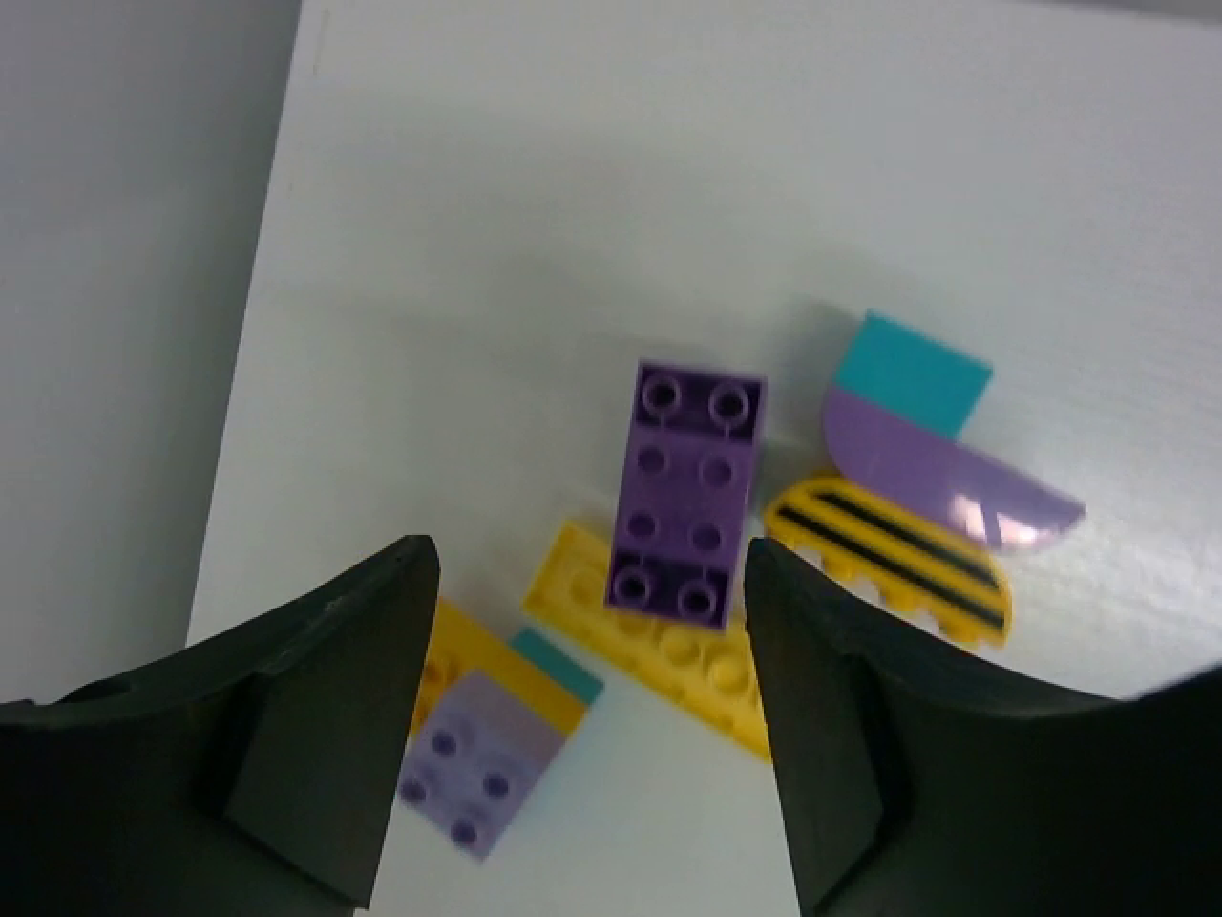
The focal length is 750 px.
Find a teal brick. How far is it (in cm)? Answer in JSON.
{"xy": [898, 367], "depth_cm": 17.3}
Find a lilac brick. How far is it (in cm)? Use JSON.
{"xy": [482, 753], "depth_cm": 17.8}
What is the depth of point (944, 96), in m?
0.19
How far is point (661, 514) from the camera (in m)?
0.18
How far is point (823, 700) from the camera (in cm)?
9.4
